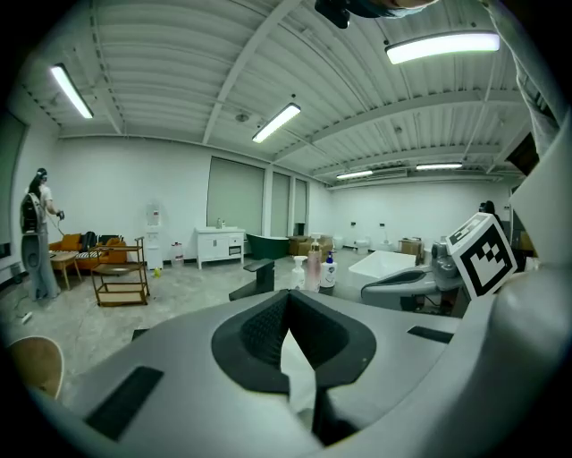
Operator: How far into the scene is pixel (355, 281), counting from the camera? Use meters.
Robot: 1.27
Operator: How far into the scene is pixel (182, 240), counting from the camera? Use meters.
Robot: 2.59
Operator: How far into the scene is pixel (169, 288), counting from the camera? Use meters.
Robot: 1.55
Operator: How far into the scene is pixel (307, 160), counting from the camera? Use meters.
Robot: 3.99
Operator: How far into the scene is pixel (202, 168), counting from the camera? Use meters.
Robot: 2.78
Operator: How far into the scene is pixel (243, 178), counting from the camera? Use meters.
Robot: 3.58
